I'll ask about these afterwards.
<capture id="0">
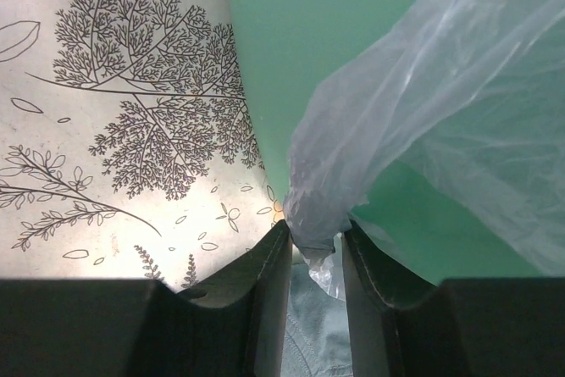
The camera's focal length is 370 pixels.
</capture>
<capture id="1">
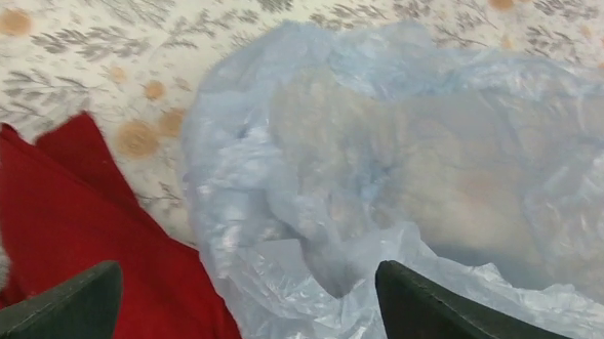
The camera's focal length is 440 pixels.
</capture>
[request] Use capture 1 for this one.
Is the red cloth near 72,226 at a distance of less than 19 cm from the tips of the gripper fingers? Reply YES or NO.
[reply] NO
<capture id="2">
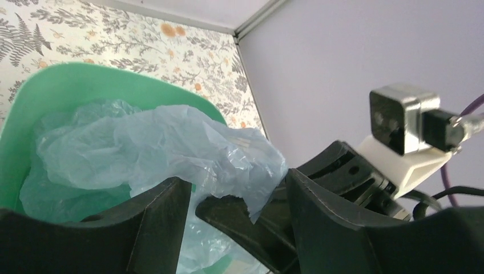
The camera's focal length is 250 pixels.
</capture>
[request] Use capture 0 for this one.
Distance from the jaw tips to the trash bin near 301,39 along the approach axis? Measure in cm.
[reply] Around 3.9 cm forward.
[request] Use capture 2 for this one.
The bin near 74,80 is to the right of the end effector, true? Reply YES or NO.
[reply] NO
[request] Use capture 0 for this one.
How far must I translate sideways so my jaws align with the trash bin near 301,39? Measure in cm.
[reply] 0.6 cm left or so.
